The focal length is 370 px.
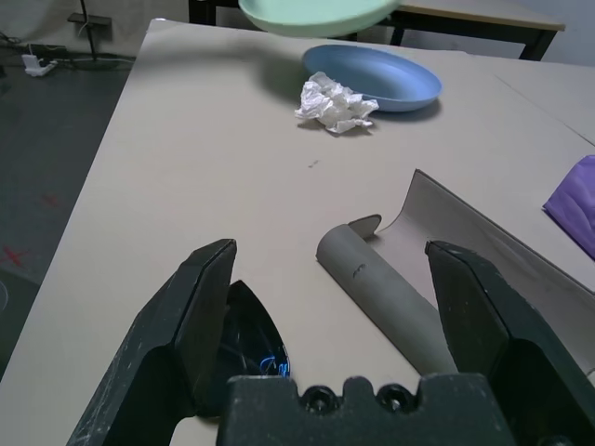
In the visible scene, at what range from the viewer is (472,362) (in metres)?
0.09

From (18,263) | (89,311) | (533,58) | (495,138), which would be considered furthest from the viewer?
(533,58)

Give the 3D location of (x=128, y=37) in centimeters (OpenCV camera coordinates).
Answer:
(-93.9, -106.5, 209.1)

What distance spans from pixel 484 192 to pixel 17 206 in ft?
4.68

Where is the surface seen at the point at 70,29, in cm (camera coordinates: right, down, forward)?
(-121.8, -106.3, 199.6)

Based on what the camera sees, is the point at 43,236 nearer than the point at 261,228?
No

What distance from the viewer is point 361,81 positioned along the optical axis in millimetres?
505

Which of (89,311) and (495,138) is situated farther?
(495,138)

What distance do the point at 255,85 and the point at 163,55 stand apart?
0.446 feet

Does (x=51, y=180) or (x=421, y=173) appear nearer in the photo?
(x=421, y=173)

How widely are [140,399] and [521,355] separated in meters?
0.08

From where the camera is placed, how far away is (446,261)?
0.357 feet

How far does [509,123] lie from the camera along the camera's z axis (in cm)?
50.3

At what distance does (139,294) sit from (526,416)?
0.631 feet

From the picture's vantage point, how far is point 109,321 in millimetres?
196

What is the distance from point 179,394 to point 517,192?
1.264 ft

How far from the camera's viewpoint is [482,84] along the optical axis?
61.3cm

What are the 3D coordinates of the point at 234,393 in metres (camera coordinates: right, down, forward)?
(-0.010, 0.029, 0.063)

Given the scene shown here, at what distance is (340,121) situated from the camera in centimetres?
39.4

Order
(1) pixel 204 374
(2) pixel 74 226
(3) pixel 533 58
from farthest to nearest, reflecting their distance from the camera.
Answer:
(3) pixel 533 58
(2) pixel 74 226
(1) pixel 204 374

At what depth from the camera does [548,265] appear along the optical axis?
215 millimetres

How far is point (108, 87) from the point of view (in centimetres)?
197.2

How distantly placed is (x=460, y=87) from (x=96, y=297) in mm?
588
